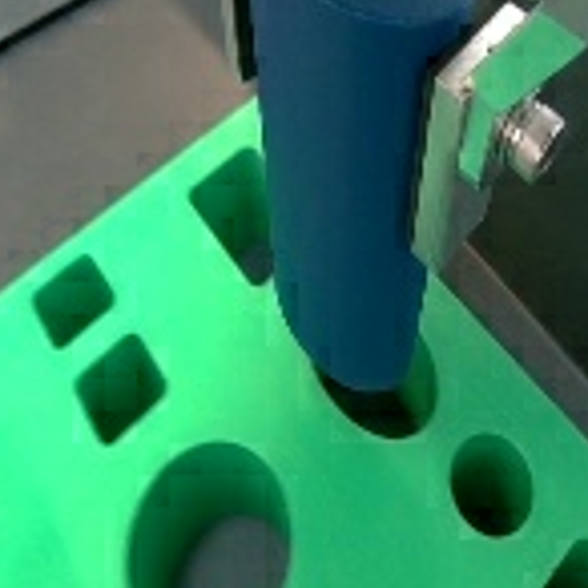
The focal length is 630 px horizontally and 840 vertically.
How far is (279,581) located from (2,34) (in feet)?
1.052

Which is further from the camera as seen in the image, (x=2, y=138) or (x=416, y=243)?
(x=2, y=138)

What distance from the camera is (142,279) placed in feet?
0.829

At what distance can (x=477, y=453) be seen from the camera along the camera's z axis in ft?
0.717

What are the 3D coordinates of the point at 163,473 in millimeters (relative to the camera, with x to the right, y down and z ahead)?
(-44, 45, 218)

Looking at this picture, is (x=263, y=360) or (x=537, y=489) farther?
(x=263, y=360)

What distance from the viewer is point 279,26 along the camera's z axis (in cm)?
11.6

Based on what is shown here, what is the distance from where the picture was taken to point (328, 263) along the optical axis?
0.148 meters

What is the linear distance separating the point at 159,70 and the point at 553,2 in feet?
1.075

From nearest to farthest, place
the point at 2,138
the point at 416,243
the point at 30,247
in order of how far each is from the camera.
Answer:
the point at 416,243, the point at 30,247, the point at 2,138

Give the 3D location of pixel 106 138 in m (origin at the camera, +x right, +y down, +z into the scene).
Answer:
(-0.108, -0.068, 0.365)

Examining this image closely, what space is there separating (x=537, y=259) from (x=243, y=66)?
0.585 feet

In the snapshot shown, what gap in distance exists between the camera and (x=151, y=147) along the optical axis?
1.179ft

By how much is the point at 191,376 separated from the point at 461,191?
0.136 m

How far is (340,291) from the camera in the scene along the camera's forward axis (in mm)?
154

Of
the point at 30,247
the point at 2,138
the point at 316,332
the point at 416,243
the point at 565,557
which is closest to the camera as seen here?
the point at 416,243

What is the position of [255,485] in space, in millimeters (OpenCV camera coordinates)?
(-14, 53, 236)

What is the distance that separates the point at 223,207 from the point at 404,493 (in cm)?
13.6

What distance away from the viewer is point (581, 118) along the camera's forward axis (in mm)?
244

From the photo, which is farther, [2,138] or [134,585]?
[2,138]

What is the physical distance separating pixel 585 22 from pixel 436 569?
0.458ft

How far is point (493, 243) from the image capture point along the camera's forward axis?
11.64 inches

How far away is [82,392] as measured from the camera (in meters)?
0.238
